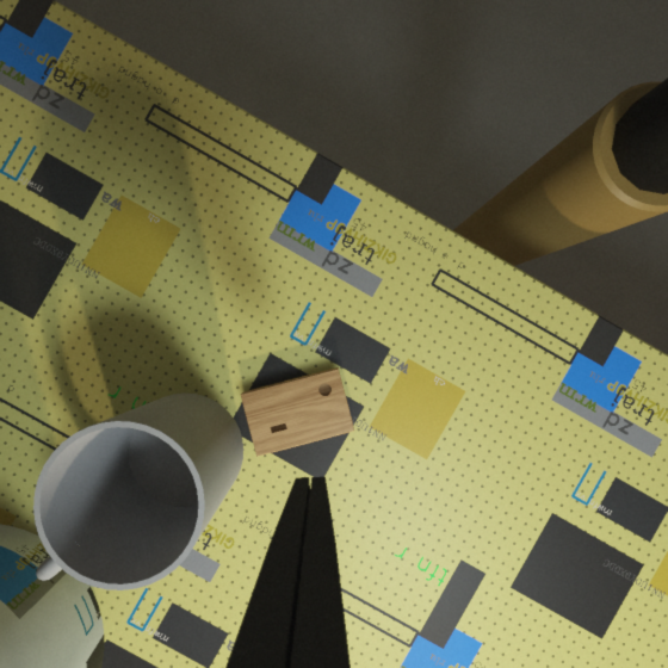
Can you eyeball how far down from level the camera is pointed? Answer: About 89 degrees
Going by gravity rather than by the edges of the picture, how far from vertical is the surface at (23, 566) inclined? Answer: About 9 degrees
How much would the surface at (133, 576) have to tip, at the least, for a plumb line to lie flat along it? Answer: About 1 degree
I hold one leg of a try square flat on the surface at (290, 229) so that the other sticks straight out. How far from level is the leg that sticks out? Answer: About 90 degrees
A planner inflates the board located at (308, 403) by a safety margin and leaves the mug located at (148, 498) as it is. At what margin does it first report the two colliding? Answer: About 1 cm
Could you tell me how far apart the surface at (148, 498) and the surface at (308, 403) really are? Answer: About 13 cm
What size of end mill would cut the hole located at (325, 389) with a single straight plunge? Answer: About 1 cm
